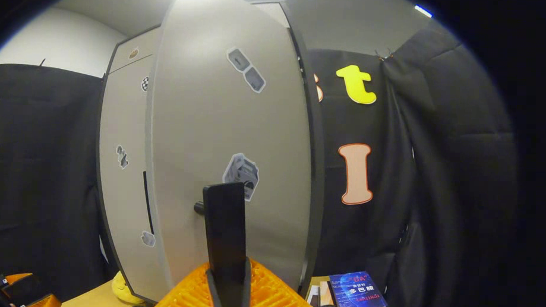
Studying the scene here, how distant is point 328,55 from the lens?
2.213 ft

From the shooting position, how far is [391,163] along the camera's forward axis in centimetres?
60.9

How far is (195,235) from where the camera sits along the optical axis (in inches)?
5.35

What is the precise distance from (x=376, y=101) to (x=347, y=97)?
120mm

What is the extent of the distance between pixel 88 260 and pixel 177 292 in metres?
0.89

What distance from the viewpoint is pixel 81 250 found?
37.4cm

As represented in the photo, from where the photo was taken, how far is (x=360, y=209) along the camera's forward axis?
61.1 cm

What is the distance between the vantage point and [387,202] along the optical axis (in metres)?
0.60

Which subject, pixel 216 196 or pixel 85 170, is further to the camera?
pixel 85 170

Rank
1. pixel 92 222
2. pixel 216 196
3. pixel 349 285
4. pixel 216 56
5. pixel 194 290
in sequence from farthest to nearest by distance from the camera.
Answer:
pixel 92 222 → pixel 349 285 → pixel 216 56 → pixel 216 196 → pixel 194 290

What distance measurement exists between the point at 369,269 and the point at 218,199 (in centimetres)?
81.8

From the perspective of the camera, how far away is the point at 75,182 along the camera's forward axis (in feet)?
1.58

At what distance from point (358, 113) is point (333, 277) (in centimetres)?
60.4

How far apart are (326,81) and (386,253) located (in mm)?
796

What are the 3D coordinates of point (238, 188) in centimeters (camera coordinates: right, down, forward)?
(-2.2, 2.6, 12.1)

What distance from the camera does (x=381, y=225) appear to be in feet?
1.97

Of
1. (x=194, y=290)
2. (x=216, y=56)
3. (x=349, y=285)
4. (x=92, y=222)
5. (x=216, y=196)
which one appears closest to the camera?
(x=194, y=290)

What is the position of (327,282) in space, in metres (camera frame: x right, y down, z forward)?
(0.176, 0.387, 0.397)

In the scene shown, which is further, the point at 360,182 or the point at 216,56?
the point at 360,182

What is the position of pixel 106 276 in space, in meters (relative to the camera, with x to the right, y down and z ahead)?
(-0.740, 0.626, 0.431)

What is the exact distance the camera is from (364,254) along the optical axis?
593mm

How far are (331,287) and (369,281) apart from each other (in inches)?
4.48

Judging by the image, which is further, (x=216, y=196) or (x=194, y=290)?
(x=216, y=196)
